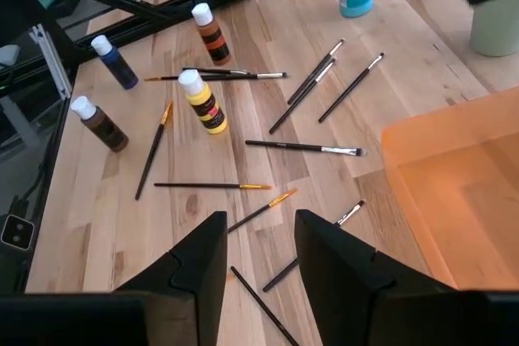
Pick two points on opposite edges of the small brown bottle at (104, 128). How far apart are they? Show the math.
Real size ~ 10.1 cm
Opposite edges: (75, 99), (123, 147)
Size in pixels = sqrt((123 - 75)**2 + (147 - 99)**2) = 68 px
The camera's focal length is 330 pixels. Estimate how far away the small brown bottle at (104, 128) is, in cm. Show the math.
Distance from the camera = focal length * real size / size in pixels = 330 * 10.1 / 68 = 49.0 cm
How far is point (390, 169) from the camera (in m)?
0.333
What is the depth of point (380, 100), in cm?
41.2
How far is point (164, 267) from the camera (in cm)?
6.7
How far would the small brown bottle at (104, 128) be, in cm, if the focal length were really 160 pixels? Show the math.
Distance from the camera = focal length * real size / size in pixels = 160 * 10.1 / 68 = 23.8 cm
